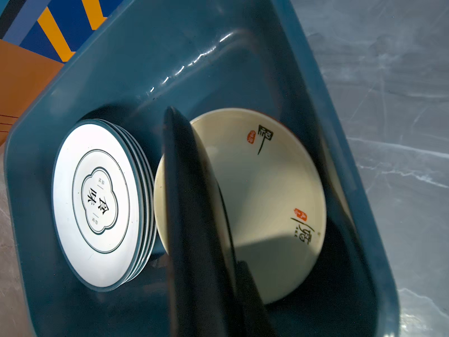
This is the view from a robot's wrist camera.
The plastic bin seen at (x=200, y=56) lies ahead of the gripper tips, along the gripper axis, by 15 cm.
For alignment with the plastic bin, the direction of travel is left.
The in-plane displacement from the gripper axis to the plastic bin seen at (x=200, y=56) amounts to 2 cm to the left and 9 cm up.
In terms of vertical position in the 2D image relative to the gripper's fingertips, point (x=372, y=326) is further down.
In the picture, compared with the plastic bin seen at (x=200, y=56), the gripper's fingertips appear lower.
